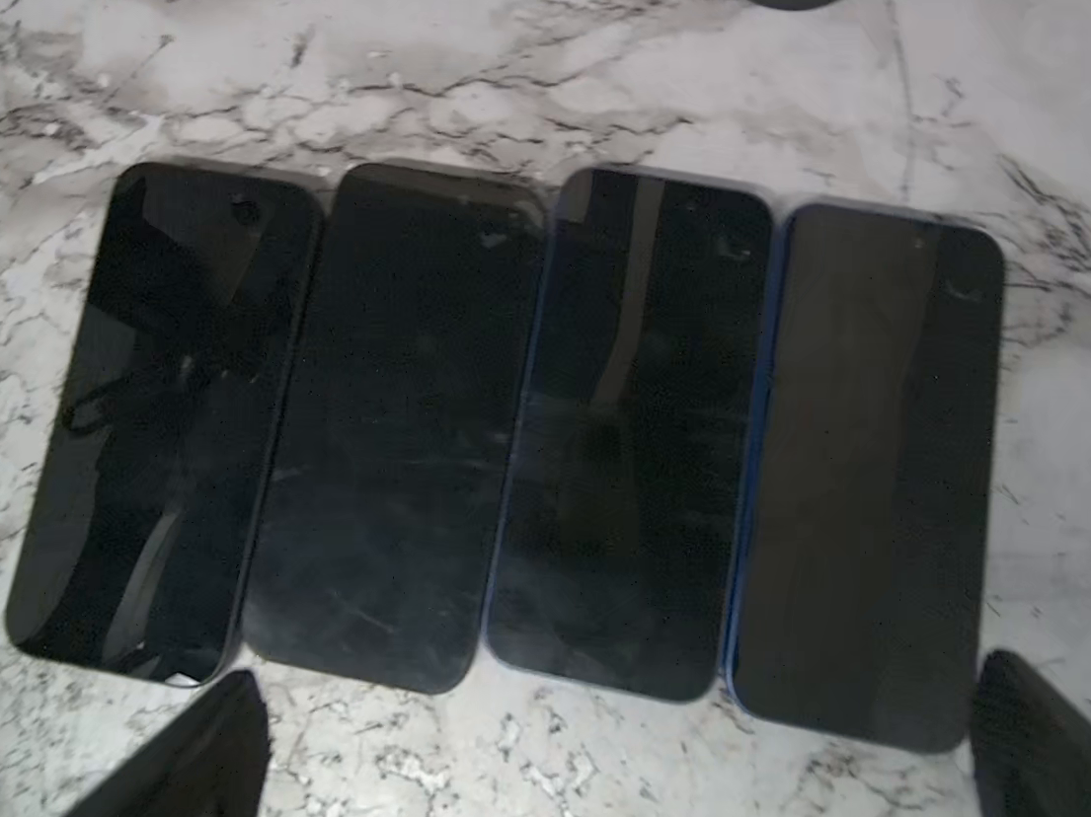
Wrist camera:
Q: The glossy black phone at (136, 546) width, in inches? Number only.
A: 2.7
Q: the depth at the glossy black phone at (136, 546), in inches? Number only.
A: 7.9
